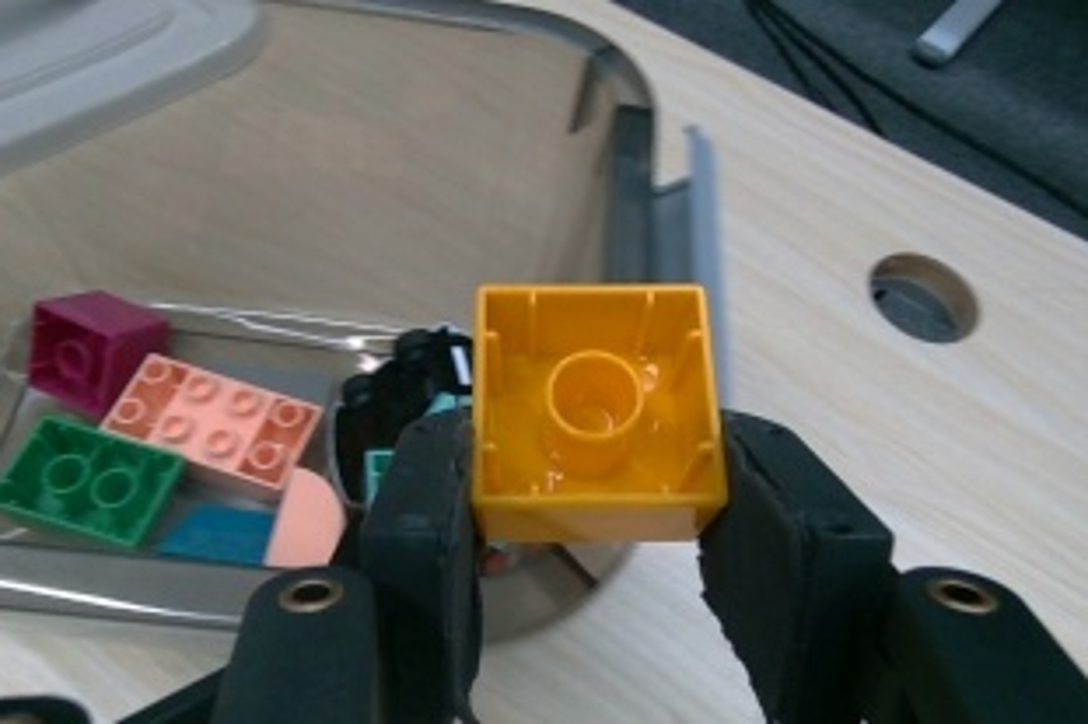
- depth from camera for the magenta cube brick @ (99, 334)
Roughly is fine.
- 25 cm
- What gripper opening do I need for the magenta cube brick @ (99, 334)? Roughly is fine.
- 4 cm
